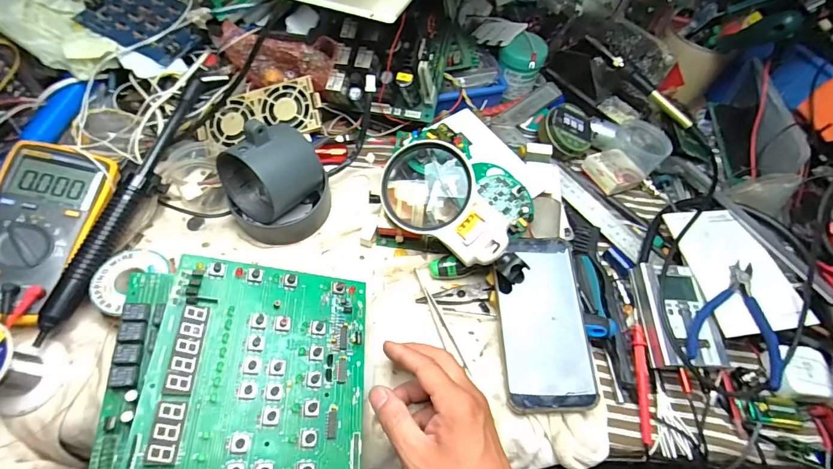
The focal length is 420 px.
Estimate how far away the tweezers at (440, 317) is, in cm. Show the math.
Opposite edges: (415, 269), (470, 377)
Physical span across the line of sight ~ 12.1 cm
Span in the image = sqrt((470 - 415)**2 + (377 - 269)**2) = 121 px
Distance = focal length * physical span / span in the image = 420 * 12.1 / 121 = 42.0 cm
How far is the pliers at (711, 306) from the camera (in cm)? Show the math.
Opposite edges: (737, 262), (776, 390)
Physical span across the line of sight ~ 13.0 cm
Span in the image = sqrt((776 - 737)**2 + (390 - 262)**2) = 134 px
Distance = focal length * physical span / span in the image = 420 * 13.0 / 134 = 40.7 cm
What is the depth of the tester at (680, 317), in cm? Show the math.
Opposite edges: (649, 263), (677, 367)
Physical span across the line of sight ~ 10.9 cm
Span in the image = sqrt((677 - 649)**2 + (367 - 263)**2) = 108 px
Distance = focal length * physical span / span in the image = 420 * 10.9 / 108 = 42.4 cm
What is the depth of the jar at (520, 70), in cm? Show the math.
Opposite edges: (534, 33), (503, 100)
Physical span across the line of sight ~ 10.1 cm
Span in the image = sqrt((534 - 503)**2 + (100 - 33)**2) = 74 px
Distance = focal length * physical span / span in the image = 420 * 10.1 / 74 = 57.3 cm
